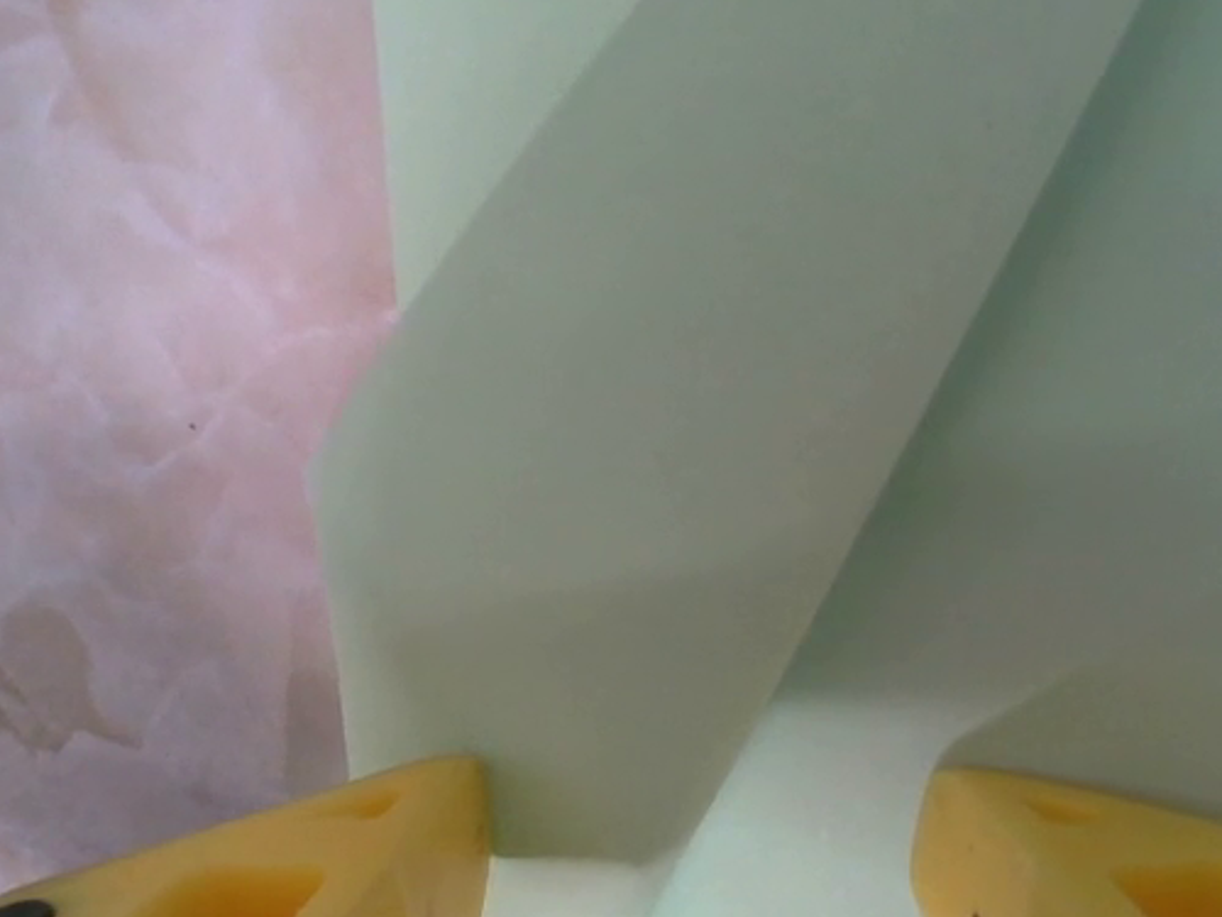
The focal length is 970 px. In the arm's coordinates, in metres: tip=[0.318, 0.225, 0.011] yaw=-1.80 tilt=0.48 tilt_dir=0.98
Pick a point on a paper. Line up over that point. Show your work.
Paper: pixel (1193, 478)
Where the gripper would land: (740, 775)
Offset right in the picture ≈ 0.036 m
Offset up in the picture ≈ 0.037 m
Picture right, in the arm's axes = (cos(yaw), sin(yaw)) = (cos(-1.80), sin(-1.80)) = (-0.227, -0.974)
Picture up, in the arm's axes = (-sin(yaw), cos(yaw)) = (0.974, -0.227)
Move = offset right × picture right + offset up × picture up = 0.036 × (-0.227, -0.974) + 0.037 × (0.974, -0.227) = (0.028, -0.043) m
Target = tip + move = (0.318, 0.225) + (0.028, -0.043) = (0.346, 0.182) m
Length of the move = √(0.028² + (-0.043)²) = 0.051 m
Lined up before moving (within 0.02 m)? 0.051 ≥ 0.02, so no
